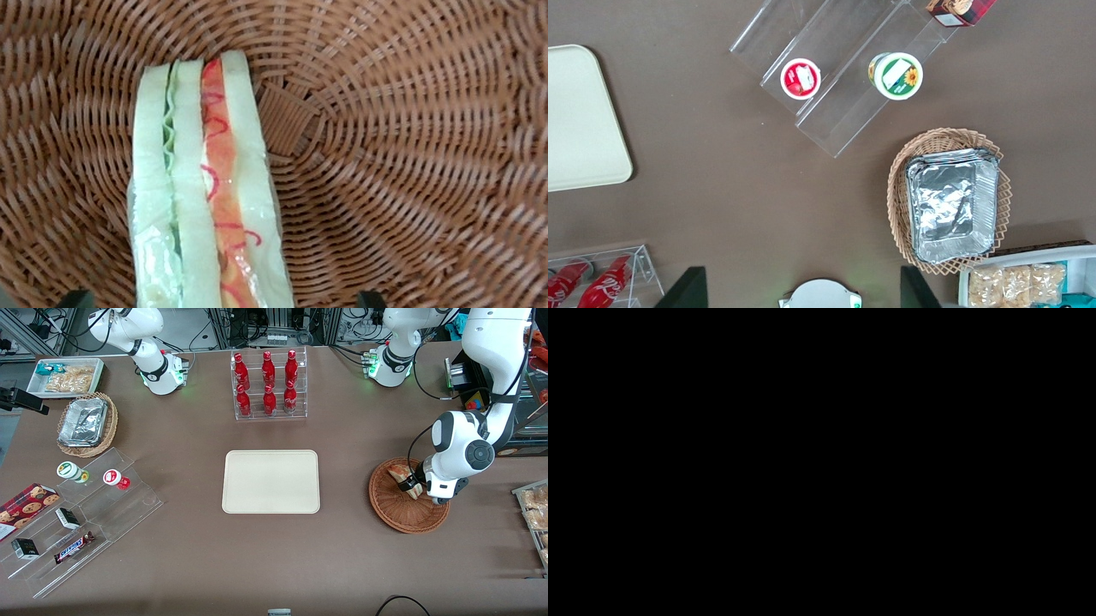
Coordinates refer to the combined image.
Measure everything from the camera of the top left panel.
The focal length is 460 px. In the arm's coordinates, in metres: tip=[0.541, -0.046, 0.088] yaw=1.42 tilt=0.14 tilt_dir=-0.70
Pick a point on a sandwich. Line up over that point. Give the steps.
Sandwich: at (218, 254)
Spot straight below the gripper: (229, 299)
Offset right in the picture: about -0.002 m
Offset up in the picture: about 0.020 m
Picture right, in the arm's axes = (cos(yaw), sin(yaw)) = (cos(1.42), sin(1.42)) = (0.150, 0.989)
Picture up, in the arm's axes = (-sin(yaw), cos(yaw)) = (-0.989, 0.150)
Move = offset right * picture right + offset up * picture up = -0.002 * (0.150, 0.989) + 0.020 * (-0.989, 0.150) = (-0.020, 0.001) m
New position = tip + move = (0.541, -0.046) + (-0.020, 0.001) = (0.521, -0.045) m
Length of the move = sqrt((-0.020)^2 + 0.001^2) = 0.02002 m
Lined up already (within 0.02 m)? 0.02002 >= 0.02, so no
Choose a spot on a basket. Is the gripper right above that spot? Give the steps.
Basket: at (449, 100)
Spot straight below the gripper: (229, 299)
Offset right in the picture: about 0.094 m
Offset up in the picture: about 0.060 m
Picture right, in the arm's axes = (cos(yaw), sin(yaw)) = (cos(1.42), sin(1.42)) = (0.150, 0.989)
Picture up, in the arm's axes = (-sin(yaw), cos(yaw)) = (-0.989, 0.150)
Move = offset right * picture right + offset up * picture up = 0.094 * (0.150, 0.989) + 0.060 * (-0.989, 0.150) = (-0.045, 0.102) m
New position = tip + move = (0.541, -0.046) + (-0.045, 0.102) = (0.496, 0.056) m
Length of the move = sqrt((-0.045)^2 + 0.102^2) = 0.111 m
Lined up (within 0.02 m)? 0.111 >= 0.02, so no
